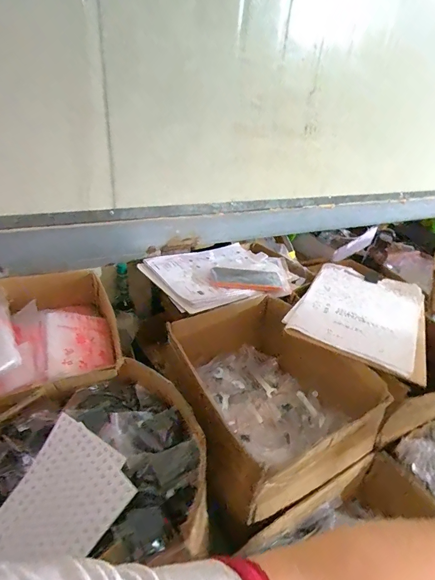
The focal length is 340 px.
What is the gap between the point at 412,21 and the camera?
0.83 metres

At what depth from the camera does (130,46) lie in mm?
668

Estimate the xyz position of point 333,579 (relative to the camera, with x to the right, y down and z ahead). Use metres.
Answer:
(0.078, 0.195, 0.226)

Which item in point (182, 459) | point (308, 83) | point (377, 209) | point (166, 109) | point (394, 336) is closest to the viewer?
point (182, 459)

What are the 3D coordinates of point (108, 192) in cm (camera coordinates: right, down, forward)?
(-26.7, -24.0, 82.3)

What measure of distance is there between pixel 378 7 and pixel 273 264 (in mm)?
636

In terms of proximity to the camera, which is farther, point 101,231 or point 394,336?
point 101,231

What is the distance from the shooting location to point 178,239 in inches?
33.24

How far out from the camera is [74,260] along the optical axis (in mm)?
750

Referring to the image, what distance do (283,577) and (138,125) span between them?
0.72m

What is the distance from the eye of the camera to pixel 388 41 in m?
0.82

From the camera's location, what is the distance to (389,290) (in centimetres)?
74.6

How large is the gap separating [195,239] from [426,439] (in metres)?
0.64

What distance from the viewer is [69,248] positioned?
733 millimetres

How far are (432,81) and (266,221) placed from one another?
0.60 meters

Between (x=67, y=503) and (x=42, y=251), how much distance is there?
0.51 m

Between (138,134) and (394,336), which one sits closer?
(394,336)

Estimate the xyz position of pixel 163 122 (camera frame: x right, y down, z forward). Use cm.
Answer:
(-11.4, -35.4, 70.7)

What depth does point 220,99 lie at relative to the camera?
74.5cm

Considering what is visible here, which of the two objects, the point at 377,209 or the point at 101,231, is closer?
the point at 101,231

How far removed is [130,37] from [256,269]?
0.55 meters

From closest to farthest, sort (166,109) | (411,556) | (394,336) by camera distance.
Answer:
(411,556)
(394,336)
(166,109)

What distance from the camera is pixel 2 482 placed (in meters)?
0.48
